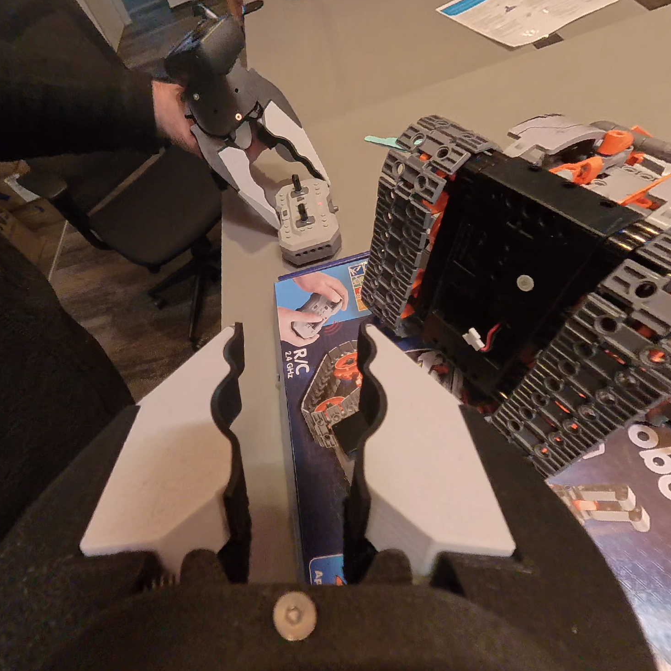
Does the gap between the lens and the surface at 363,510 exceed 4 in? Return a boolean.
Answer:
false
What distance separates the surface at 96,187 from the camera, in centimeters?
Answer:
About 131.3 cm from the camera.
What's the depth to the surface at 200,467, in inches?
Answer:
Roughly 2.8 in from the viewpoint.
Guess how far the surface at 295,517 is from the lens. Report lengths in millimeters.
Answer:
It's about 272 mm away.
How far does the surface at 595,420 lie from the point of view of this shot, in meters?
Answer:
The depth is 0.155 m.
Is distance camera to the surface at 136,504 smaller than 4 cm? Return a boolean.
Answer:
false
